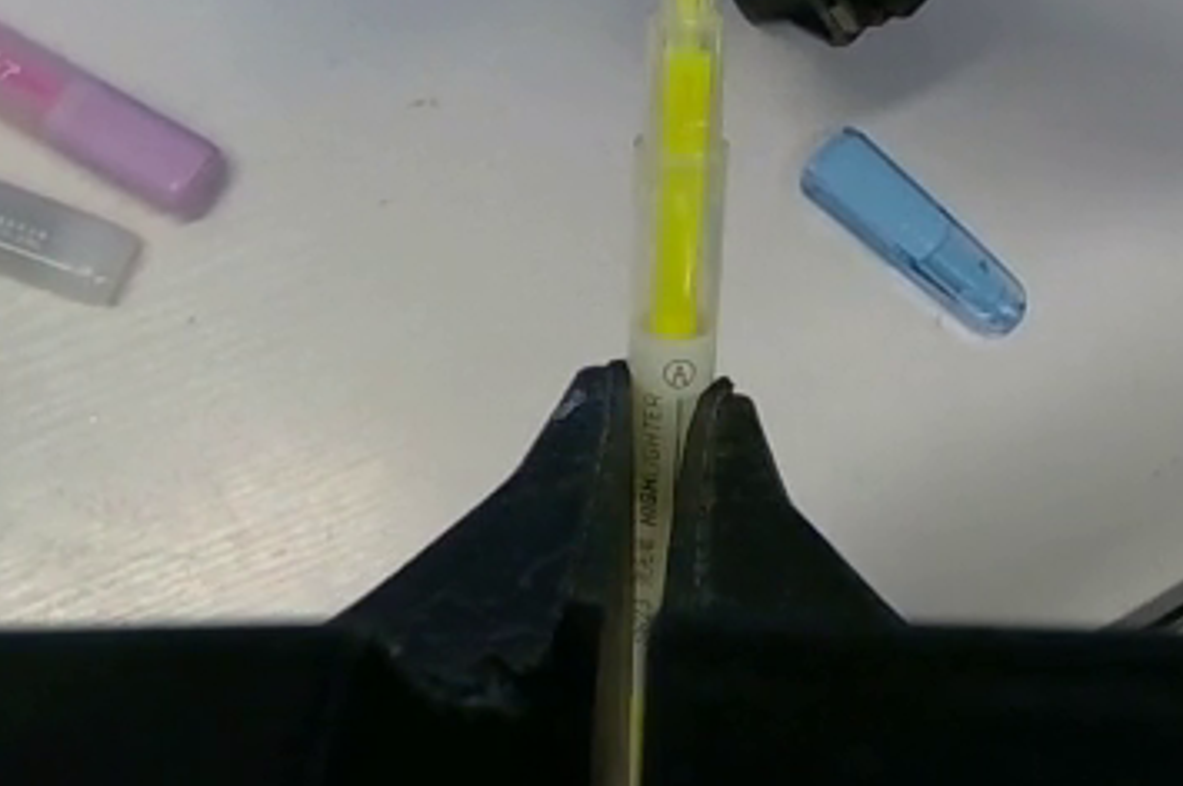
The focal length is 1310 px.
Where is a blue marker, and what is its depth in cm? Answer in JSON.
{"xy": [851, 178], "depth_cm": 41.8}
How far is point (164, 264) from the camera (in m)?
0.376
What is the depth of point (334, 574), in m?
0.366
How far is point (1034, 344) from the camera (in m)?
0.433
